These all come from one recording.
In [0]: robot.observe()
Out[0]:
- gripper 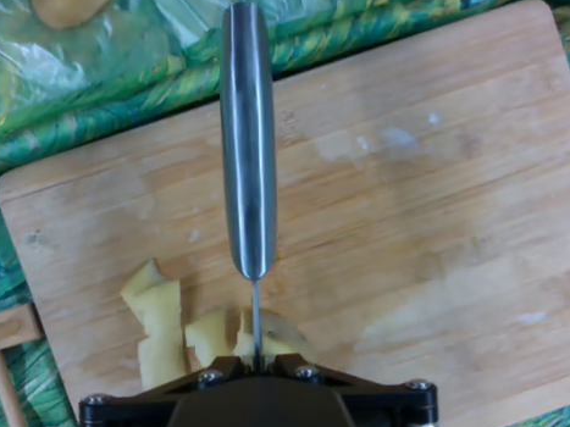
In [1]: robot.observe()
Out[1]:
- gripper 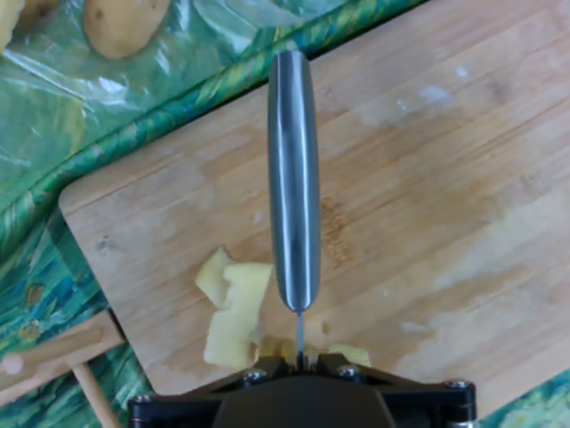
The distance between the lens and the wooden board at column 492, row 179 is 31 centimetres.
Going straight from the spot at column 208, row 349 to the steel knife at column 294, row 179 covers 17 centimetres.
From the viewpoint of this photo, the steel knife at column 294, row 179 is 16 centimetres away.
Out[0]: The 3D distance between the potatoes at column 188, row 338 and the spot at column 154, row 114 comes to 13 centimetres.
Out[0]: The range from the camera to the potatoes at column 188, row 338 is 26 centimetres.
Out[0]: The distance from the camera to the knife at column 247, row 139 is 14 centimetres.
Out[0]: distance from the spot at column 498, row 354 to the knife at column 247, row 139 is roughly 23 centimetres
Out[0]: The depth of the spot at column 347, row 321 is 27 centimetres.
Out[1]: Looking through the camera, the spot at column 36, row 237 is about 33 centimetres away.
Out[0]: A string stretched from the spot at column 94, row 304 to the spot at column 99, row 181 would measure 7 centimetres.
